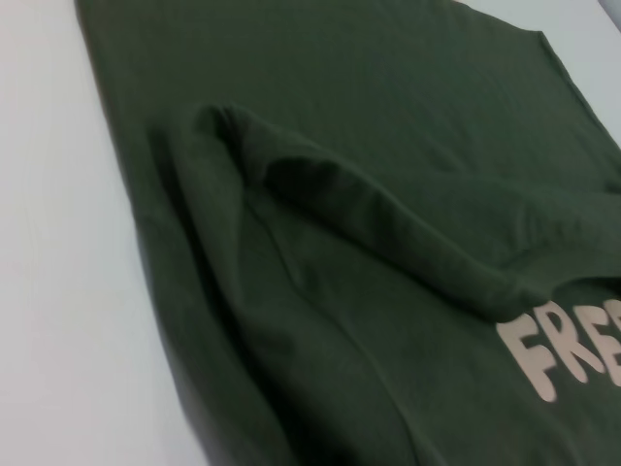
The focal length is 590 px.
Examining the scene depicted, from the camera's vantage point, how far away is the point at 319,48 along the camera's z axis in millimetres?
365

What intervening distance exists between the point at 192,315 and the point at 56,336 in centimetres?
4.6

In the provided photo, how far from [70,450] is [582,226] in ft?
1.261

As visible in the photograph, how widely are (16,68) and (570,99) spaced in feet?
1.656

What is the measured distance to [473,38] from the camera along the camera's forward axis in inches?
20.38

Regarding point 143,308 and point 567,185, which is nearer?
point 143,308

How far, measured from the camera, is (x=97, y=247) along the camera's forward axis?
20.9 centimetres

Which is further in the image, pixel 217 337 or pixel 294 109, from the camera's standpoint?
pixel 294 109

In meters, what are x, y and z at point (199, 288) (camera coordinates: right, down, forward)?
(-0.039, 0.019, 0.220)

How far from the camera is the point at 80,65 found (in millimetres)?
251

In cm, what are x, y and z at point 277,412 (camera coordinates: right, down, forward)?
(-0.9, 6.2, 21.1)

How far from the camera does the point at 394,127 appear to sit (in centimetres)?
36.3

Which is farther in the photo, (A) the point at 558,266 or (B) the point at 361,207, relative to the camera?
(A) the point at 558,266

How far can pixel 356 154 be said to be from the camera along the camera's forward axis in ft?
1.066

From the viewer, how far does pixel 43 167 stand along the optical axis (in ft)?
0.703

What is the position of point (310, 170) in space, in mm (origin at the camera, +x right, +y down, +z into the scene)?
(3, -29, 261)

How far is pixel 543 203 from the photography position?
420 mm

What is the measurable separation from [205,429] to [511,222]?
0.849ft

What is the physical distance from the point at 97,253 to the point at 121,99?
0.252 feet

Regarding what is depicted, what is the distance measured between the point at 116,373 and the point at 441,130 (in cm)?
28.0

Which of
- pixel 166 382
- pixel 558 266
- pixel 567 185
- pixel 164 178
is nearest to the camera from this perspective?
pixel 166 382

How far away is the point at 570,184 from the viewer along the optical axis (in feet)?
1.519

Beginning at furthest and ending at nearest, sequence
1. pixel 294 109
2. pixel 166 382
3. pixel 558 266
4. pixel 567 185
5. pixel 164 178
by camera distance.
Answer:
pixel 567 185 → pixel 558 266 → pixel 294 109 → pixel 164 178 → pixel 166 382
